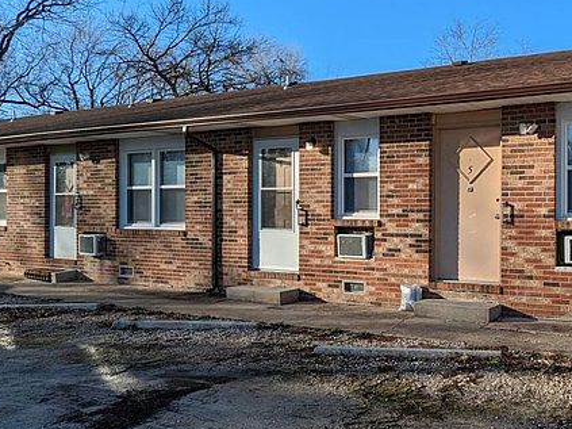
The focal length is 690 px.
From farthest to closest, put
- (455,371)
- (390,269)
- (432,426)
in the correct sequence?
(390,269) > (455,371) > (432,426)

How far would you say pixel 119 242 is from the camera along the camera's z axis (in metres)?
13.5

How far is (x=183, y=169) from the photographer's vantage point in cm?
1271

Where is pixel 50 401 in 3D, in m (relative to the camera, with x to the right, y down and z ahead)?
(-1.75, 1.43, 5.74)

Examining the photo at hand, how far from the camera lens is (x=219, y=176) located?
1194 cm

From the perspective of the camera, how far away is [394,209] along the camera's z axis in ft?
31.9

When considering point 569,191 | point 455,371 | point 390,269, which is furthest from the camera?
point 390,269

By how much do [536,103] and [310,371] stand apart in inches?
178

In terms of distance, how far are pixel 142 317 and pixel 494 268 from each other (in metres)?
4.70

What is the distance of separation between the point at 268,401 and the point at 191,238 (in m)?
7.13

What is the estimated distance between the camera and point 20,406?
5634mm

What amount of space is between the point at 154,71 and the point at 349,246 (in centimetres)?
2614

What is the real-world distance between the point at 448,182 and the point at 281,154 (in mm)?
2950

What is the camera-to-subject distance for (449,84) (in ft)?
32.2

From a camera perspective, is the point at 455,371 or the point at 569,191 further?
the point at 569,191

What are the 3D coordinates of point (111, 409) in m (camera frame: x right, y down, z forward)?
(-1.24, 1.43, 5.41)

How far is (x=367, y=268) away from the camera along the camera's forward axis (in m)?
10.0

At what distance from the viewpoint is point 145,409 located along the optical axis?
17.6 ft

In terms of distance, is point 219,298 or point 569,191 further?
point 219,298

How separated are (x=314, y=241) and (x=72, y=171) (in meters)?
6.27

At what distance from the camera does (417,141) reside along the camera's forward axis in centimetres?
949

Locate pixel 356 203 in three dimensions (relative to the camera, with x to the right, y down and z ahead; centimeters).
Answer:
(109, -17, 1034)

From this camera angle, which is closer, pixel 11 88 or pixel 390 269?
pixel 390 269
